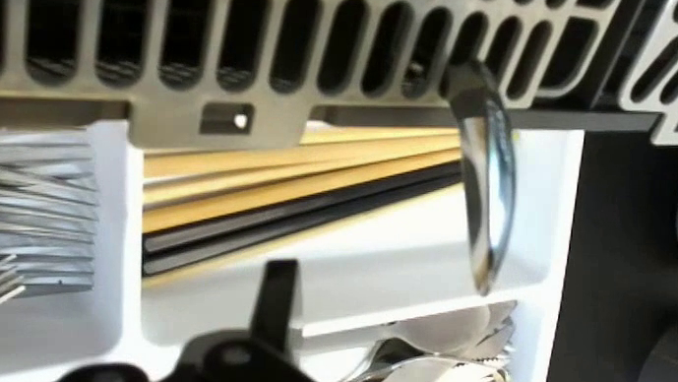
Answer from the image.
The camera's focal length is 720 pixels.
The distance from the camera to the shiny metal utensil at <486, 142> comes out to 6 in.
